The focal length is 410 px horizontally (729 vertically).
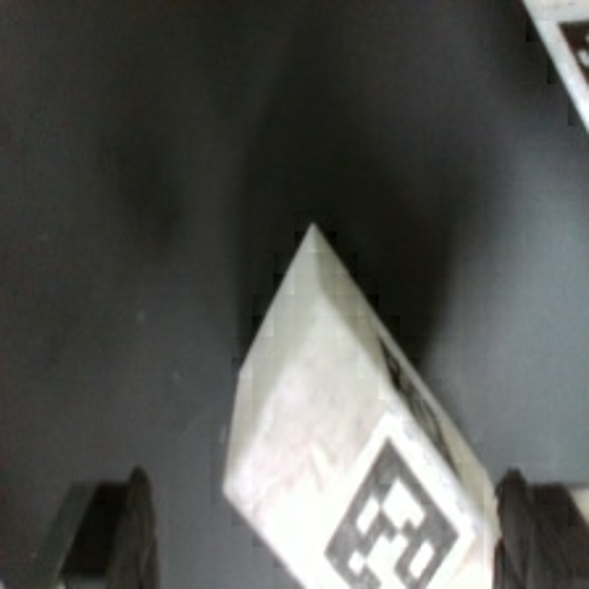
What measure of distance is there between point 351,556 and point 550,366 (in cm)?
6.4

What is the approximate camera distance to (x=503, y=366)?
10.9 centimetres

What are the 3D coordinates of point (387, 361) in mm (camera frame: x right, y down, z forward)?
(19, 9, 89)

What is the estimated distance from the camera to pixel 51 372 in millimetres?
108

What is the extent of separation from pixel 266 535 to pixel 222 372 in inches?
1.26

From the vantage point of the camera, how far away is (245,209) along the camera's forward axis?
10.1 cm

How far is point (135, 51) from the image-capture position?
94mm

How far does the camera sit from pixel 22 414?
11.0 centimetres

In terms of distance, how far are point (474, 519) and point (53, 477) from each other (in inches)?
4.17

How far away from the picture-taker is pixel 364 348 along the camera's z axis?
7.9 centimetres

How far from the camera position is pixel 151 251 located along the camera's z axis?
0.102 meters

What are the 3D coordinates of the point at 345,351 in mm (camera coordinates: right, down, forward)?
(9, 6, 78)

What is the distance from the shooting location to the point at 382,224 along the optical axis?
102 mm

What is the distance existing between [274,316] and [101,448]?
0.175 ft

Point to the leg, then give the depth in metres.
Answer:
(329, 422), 0.080 metres
